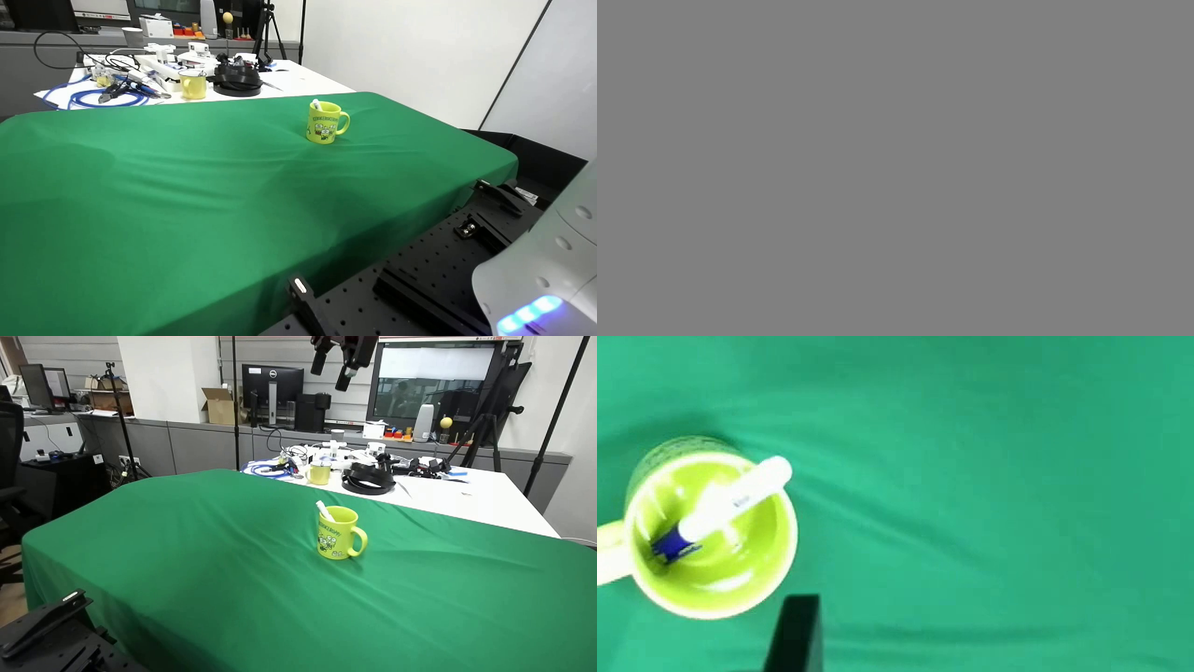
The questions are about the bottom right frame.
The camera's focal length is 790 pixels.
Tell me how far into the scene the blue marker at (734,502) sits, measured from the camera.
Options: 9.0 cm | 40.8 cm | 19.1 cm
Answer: 40.8 cm
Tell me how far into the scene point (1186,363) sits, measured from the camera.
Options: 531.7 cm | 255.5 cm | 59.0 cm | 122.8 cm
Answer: 59.0 cm
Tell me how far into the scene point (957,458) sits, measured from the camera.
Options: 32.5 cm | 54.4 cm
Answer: 54.4 cm
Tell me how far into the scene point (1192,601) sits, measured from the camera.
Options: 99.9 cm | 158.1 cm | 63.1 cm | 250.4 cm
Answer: 63.1 cm
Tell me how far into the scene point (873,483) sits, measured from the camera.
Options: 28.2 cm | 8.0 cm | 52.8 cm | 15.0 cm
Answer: 52.8 cm
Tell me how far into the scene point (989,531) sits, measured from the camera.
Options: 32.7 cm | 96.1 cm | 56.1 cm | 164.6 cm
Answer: 56.1 cm
